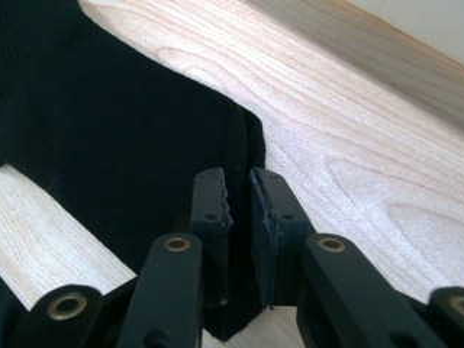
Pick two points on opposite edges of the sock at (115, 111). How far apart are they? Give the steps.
True span ≈ 7.8 cm
Opposite edges: (59, 201), (148, 60)
Span in pixels = √((148 - 59)² + (201 - 60)²) = 167 px
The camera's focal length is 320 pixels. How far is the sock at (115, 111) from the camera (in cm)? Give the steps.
Depth = focal length · true span / span in pixels = 320 · 7.8 / 167 = 14.9 cm
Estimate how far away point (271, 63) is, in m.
0.144
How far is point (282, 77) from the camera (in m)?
0.141
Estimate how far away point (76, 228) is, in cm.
14.2
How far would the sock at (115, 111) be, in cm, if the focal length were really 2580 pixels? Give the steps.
Depth = focal length · true span / span in pixels = 2580 · 7.8 / 167 = 120.5 cm
